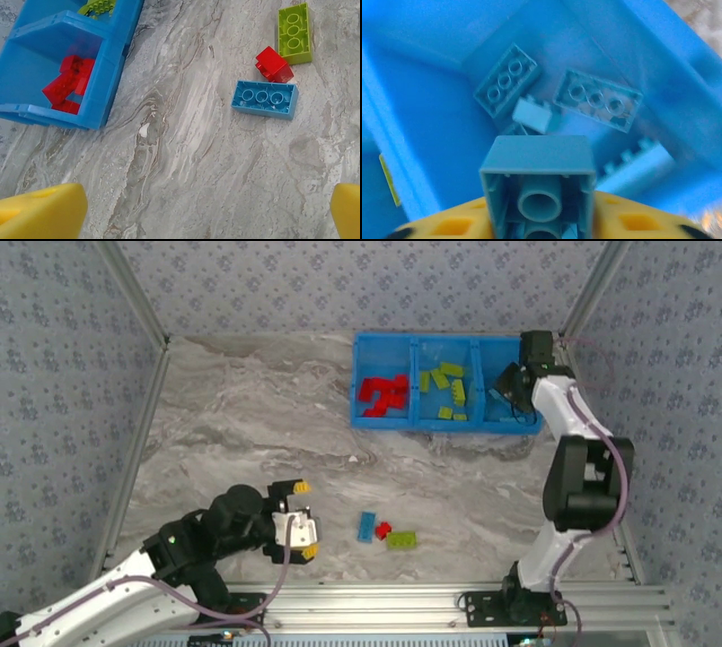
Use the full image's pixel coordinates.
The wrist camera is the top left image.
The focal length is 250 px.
Question: What's the loose green brick near <294, 33>'s width (inches)? Just the number.
Answer: 1.3

Question: What is the longest dimension of the loose green brick near <294, 33> (inches)? Just the number.
Answer: 2.6

Question: The loose red brick near <274, 64> is how far from the loose blue brick near <264, 99> (inches)? Just the number.
Answer: 1.5

